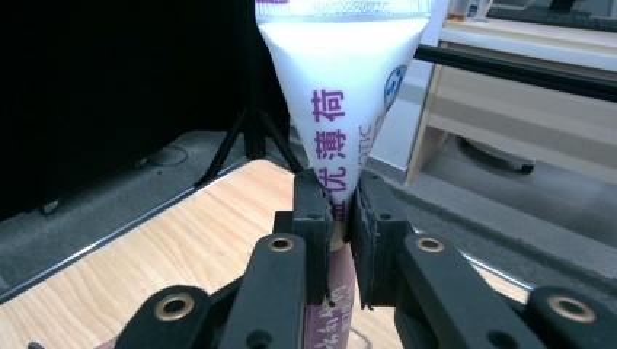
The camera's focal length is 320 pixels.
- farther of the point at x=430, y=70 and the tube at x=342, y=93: The point at x=430, y=70.
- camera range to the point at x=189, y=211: 50.0 centimetres.
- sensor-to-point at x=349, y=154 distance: 8.4 centimetres.
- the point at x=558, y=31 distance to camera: 107.1 centimetres.
